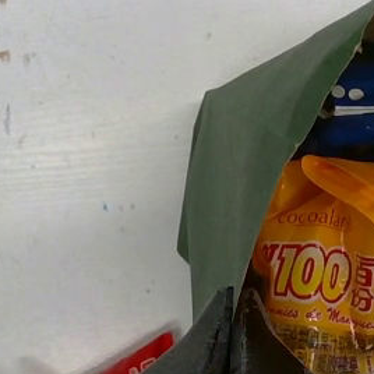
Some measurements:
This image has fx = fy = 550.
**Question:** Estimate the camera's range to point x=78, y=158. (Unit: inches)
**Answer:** around 14.9 inches

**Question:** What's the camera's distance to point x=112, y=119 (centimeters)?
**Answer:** around 37.7 centimeters

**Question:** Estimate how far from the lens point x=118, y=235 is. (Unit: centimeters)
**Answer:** around 37.7 centimeters

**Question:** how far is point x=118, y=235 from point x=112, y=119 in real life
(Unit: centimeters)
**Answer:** around 7.8 centimeters

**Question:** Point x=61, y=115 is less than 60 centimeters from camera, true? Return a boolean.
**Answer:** true

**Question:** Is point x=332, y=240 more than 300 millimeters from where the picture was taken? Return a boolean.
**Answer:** false

